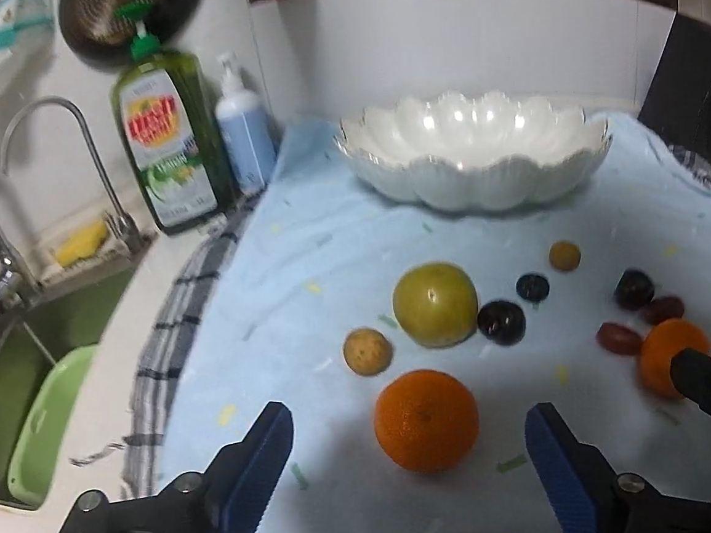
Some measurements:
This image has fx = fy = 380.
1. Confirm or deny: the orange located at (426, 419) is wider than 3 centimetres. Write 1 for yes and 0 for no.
1
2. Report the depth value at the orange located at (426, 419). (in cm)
Roughly 14.9 centimetres
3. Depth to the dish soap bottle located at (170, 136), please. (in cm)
Roughly 31.8 centimetres
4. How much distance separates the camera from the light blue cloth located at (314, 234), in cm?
Roughly 32.4 centimetres
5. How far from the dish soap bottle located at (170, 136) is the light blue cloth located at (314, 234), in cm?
Roughly 21.1 centimetres
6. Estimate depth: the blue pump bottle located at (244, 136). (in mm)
Roughly 379 millimetres
